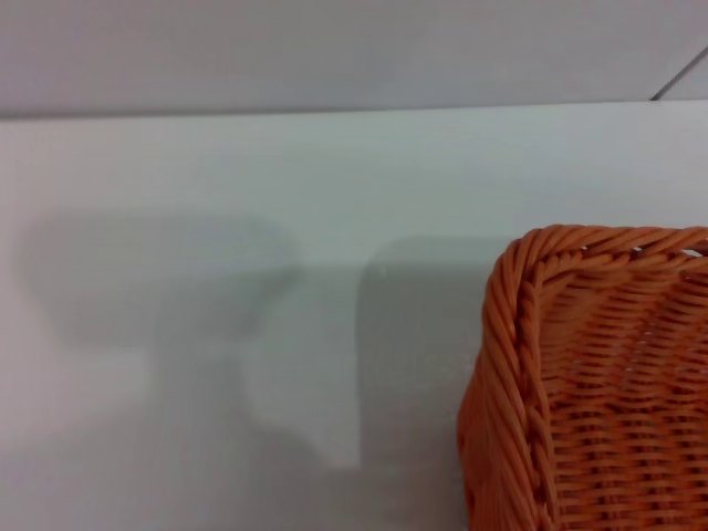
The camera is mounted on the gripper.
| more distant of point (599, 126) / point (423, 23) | point (599, 126) |
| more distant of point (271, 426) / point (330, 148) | point (330, 148) |
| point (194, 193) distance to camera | 31.0cm |
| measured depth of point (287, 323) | 29.8cm |
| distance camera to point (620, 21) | 31.3cm |
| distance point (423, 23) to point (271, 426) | 18.0cm |
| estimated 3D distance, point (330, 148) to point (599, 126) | 15.7cm |
